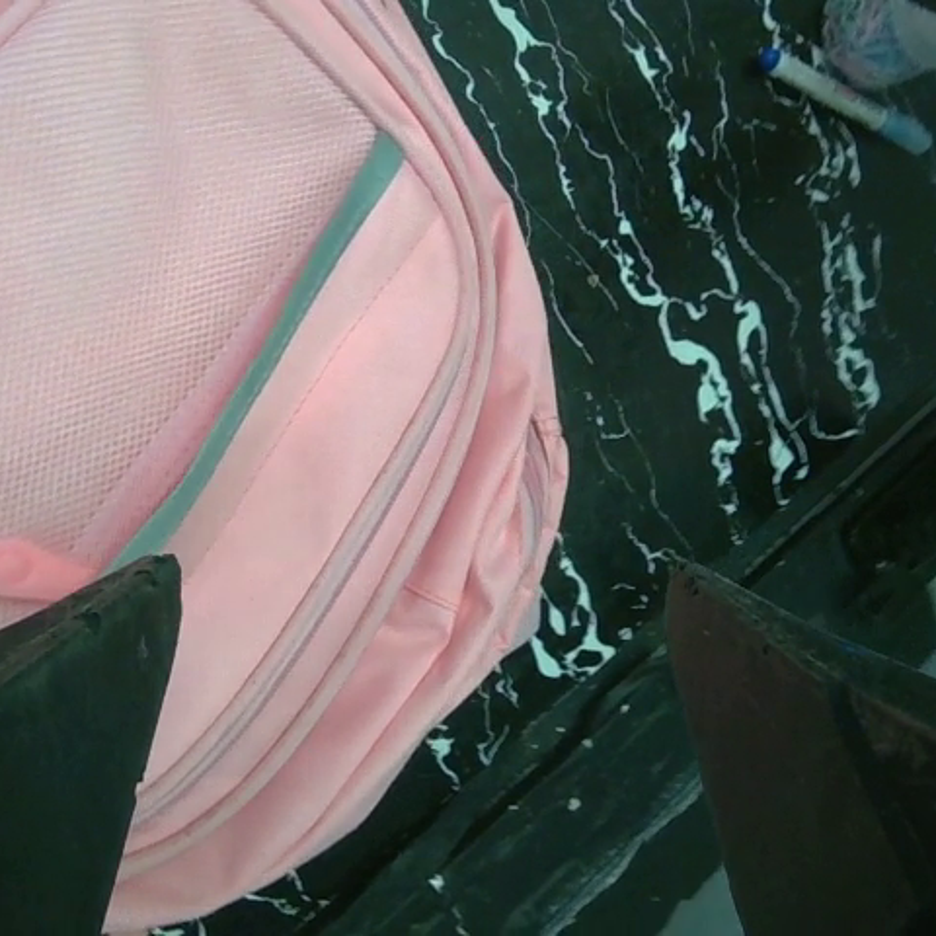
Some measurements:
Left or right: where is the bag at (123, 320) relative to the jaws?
left
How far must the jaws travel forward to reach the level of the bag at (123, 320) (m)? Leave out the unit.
0.088
